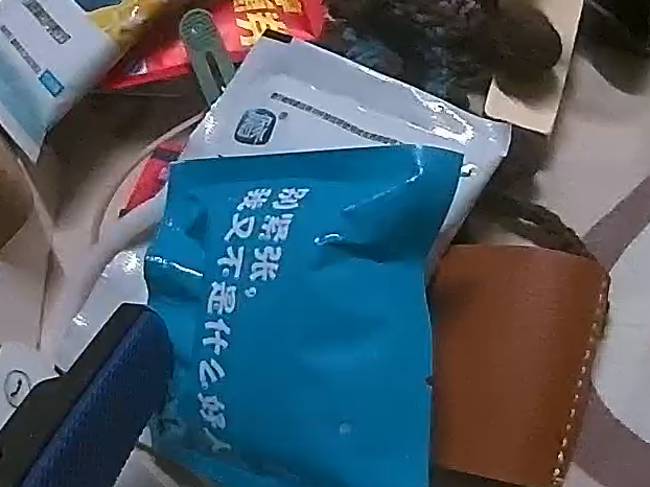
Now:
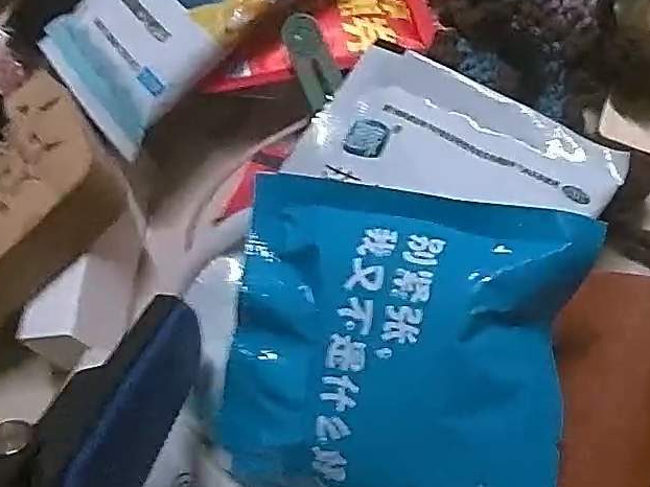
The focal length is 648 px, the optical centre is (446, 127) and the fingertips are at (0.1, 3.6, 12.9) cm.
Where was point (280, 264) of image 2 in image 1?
[180, 236]
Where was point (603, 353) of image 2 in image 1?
[498, 330]
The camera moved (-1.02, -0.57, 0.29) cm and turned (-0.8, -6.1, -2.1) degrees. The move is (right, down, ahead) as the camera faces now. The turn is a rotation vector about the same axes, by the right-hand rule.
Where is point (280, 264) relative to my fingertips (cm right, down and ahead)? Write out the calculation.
Same point in image 1: (180, 236)
Lens distortion: too large to triangulate
Depth by eye ≈ 10.9 cm
Right of the camera = (x − centre x) × depth / focal length = (280 − 446) × 10.9 / 648 = -2.8 cm
Down from the camera = (y − centre y) × depth / focal length = (264 − 127) × 10.9 / 648 = 2.3 cm
Offset = (right, down, depth) − fingertips = (-2.8, 2.3, 10.9) − (0.1, 3.6, 12.9) = (-2.9, -1.3, -2.0) cm
Between the fingers? maybe
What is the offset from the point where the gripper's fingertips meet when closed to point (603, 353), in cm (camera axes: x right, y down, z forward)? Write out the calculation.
Same point in image 1: (498, 330)
Lens distortion: too large to triangulate
Depth by eye ≈ 11.1 cm
Right of the camera ≈ 2.9 cm
Down from the camera ≈ 4.1 cm
Offset = (right, down, depth) − fingertips = (2.9, 4.1, 11.1) − (0.1, 3.6, 12.9) = (2.8, 0.5, -1.8) cm
Between the fingers? maybe
